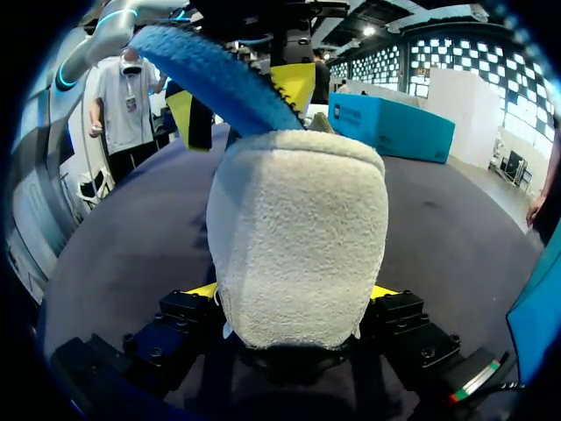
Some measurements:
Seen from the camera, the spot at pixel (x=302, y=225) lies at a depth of 2 in.
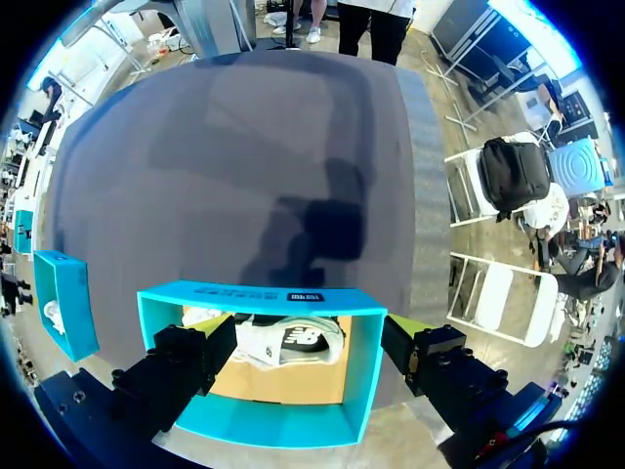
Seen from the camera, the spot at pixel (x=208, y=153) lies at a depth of 15 in.
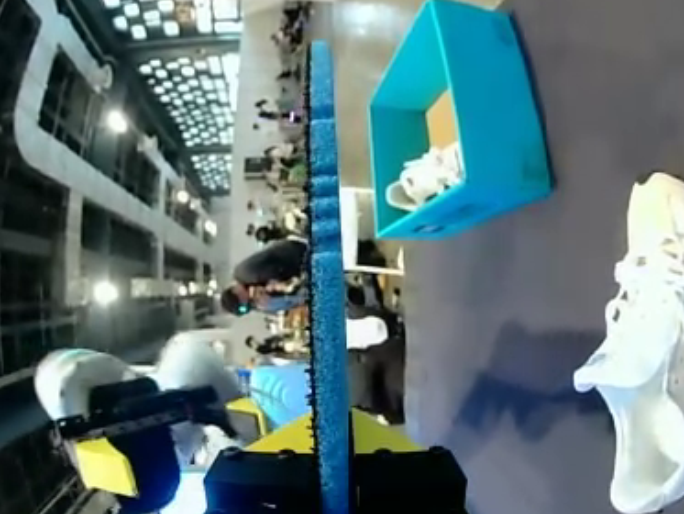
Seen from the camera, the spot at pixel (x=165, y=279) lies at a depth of 300 in.
